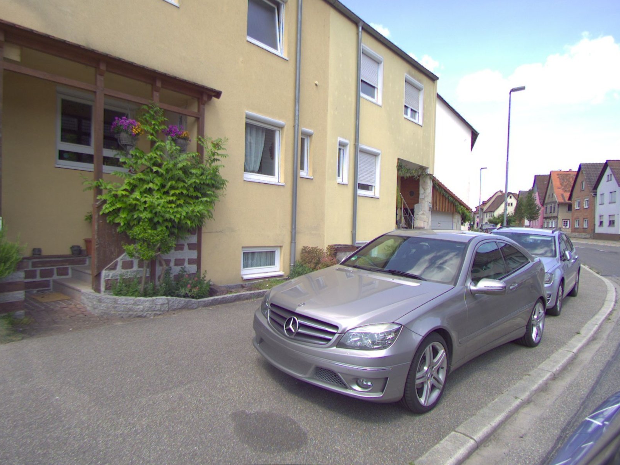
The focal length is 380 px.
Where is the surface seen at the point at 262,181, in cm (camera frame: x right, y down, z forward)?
(-102, -105, 811)

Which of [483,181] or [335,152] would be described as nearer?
[335,152]

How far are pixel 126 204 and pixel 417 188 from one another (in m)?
12.4

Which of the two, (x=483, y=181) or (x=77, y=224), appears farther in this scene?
(x=483, y=181)

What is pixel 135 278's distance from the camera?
5.54 meters

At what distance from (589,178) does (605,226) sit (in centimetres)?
783

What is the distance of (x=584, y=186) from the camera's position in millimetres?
58560

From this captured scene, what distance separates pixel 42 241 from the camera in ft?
20.3

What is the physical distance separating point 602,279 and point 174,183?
41.2ft

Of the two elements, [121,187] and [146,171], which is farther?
[146,171]

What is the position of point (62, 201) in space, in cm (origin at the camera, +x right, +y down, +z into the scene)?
(-429, -52, 641)

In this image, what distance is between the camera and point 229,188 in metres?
7.48

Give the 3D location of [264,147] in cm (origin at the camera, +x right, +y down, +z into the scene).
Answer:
(-114, -201, 939)

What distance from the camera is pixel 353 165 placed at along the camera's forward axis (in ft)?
35.4

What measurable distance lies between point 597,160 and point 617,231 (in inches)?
585

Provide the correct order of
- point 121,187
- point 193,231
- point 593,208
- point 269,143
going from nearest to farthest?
point 121,187 → point 193,231 → point 269,143 → point 593,208

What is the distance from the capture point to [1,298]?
439 centimetres

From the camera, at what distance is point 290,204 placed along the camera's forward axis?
348 inches

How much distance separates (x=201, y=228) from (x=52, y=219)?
8.14ft

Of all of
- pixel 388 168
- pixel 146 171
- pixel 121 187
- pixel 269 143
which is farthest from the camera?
pixel 388 168

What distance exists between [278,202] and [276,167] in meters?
0.78

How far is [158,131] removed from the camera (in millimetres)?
6077

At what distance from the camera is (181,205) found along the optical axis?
5.90m
